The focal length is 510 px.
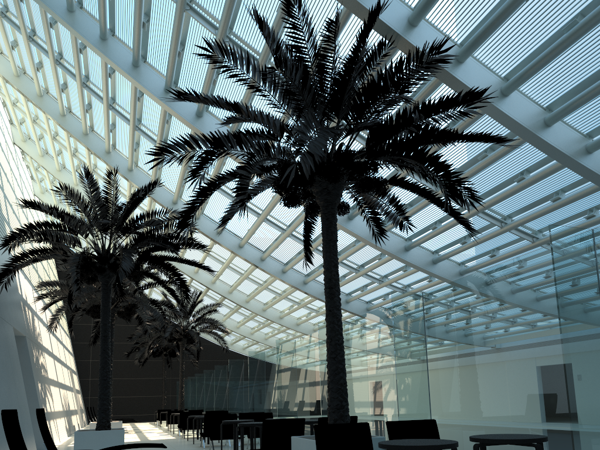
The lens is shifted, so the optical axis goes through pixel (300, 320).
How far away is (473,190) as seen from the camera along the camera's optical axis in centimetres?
809

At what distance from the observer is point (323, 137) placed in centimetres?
606

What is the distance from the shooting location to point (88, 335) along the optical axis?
114 ft

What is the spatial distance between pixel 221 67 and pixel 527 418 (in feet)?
18.8

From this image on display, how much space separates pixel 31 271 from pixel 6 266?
9498 millimetres

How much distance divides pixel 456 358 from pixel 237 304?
1965cm

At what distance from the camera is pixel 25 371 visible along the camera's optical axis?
572 inches

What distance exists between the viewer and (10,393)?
10888 mm

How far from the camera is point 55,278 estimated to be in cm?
3179

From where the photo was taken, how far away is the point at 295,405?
12396mm

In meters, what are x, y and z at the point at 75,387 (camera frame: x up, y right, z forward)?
(-3.84, -12.91, 29.34)

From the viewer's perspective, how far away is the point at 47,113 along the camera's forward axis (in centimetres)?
1784

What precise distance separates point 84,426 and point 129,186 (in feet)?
53.3

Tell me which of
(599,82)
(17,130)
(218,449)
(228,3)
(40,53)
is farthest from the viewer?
(17,130)

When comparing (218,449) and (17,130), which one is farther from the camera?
(17,130)

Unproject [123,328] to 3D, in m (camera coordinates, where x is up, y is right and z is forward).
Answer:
(-0.58, -12.25, 35.44)

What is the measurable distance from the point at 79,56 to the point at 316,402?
11.5 m

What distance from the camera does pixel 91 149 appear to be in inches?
713

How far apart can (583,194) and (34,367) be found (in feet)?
48.9

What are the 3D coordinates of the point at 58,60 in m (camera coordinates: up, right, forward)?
(7.76, -7.23, 15.28)

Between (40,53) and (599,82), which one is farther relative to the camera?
(40,53)

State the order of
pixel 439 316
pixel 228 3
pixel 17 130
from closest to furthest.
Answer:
pixel 439 316 < pixel 228 3 < pixel 17 130

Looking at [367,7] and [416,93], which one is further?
[416,93]
